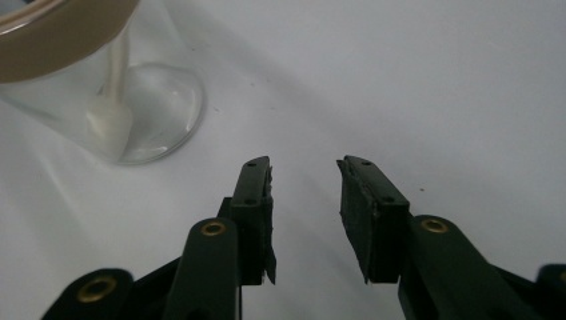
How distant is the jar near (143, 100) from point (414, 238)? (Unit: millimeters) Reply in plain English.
The estimated distance from the jar near (143, 100) to point (414, 238) is 176 millimeters.
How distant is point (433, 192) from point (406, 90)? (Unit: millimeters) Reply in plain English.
The estimated distance from point (433, 192) to point (406, 90) is 64 millimeters.
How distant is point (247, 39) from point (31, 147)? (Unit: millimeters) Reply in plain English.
The estimated distance from point (247, 39) to point (31, 147) is 152 millimeters.
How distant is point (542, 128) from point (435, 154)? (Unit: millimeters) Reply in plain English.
The estimated distance from point (542, 128) to point (435, 154) is 61 millimeters.
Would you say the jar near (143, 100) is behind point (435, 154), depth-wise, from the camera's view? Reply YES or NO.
YES
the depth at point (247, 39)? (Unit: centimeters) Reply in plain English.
In camera coordinates, point (247, 39) has a depth of 19.6 centimeters.
